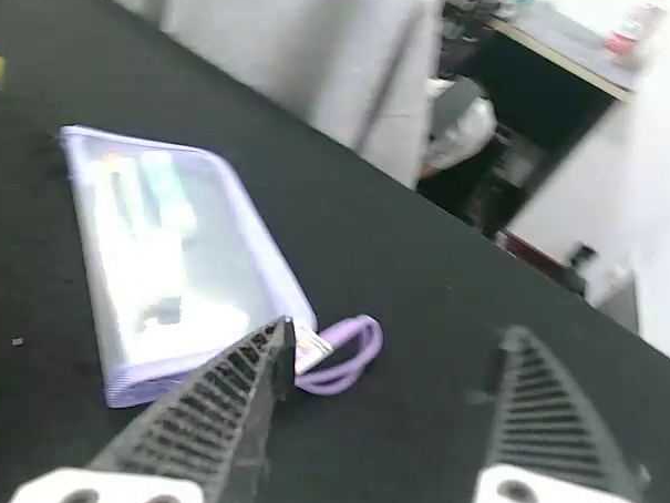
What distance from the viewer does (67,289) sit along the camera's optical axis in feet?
1.013

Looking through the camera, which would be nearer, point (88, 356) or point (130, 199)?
point (88, 356)

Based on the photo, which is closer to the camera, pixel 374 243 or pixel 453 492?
pixel 453 492

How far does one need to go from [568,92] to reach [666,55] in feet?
1.320

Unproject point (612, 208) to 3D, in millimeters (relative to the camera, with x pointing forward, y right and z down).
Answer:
(1912, 1053, -162)

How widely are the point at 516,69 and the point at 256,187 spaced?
1.525 meters

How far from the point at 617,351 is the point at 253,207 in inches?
13.42

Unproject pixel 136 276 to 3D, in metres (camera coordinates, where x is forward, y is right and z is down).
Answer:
(0.330, -0.130, 0.016)

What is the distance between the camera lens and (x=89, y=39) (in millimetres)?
512

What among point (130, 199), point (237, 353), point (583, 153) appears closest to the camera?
point (237, 353)

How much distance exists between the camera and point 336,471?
0.285m

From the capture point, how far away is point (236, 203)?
40.9 centimetres

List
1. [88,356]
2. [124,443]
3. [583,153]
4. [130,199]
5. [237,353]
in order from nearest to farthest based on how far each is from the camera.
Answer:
[124,443] < [237,353] < [88,356] < [130,199] < [583,153]

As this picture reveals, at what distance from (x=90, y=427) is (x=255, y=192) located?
0.754ft

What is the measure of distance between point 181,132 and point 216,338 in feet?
0.728

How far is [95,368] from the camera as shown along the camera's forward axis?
0.924 ft

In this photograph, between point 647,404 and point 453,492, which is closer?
point 453,492

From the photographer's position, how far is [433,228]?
0.479 meters

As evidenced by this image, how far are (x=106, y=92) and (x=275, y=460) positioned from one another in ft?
1.189

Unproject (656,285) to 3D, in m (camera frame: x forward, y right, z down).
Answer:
(1.388, 0.883, 0.093)

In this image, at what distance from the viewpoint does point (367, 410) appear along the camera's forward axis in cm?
31.9

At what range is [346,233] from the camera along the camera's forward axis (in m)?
0.434

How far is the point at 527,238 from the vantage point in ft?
7.087
